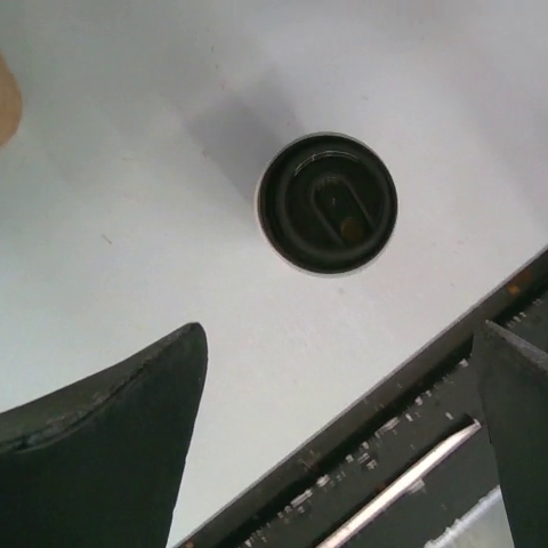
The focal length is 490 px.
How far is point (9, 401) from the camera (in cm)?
38.4
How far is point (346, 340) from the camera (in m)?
0.43
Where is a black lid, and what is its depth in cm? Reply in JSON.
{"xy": [325, 193], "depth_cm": 29.7}
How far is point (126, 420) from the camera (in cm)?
9.3
